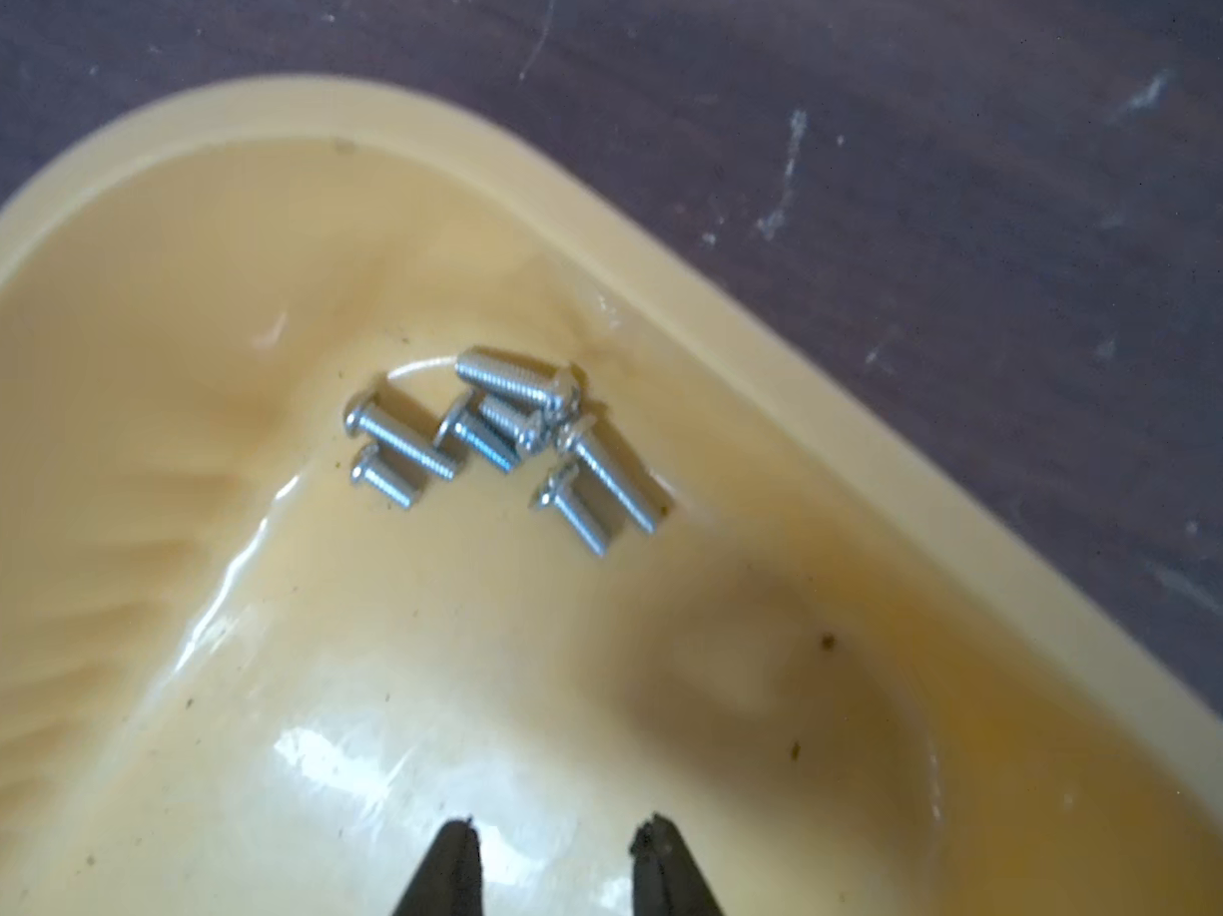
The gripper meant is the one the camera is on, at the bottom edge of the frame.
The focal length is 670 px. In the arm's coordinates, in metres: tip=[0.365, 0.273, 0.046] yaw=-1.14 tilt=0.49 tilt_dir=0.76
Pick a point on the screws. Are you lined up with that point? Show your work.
Screws: pixel (499, 435)
Where the gripper would land: (577, 772)
Error right in the image ≈ -0.014 m
Error up in the image ≈ 0.060 m
Image right, in the arm's axes = (cos(yaw), sin(yaw)) = (cos(-1.14), sin(-1.14)) = (0.418, -0.909)
Image up, in the arm's axes = (-sin(yaw), cos(yaw)) = (0.909, 0.418)
Move = error right * image right + error up * image up = -0.014 * (0.418, -0.909) + 0.060 * (0.909, 0.418) = (0.049, 0.038) m
Goal = tip + move = (0.365, 0.273) + (0.049, 0.038) = (0.414, 0.311) m
Length of the move = sqrt(0.049^2 + 0.038^2) = 0.062 m
Lined up (within 0.02 m)? 0.062 >= 0.02, so no
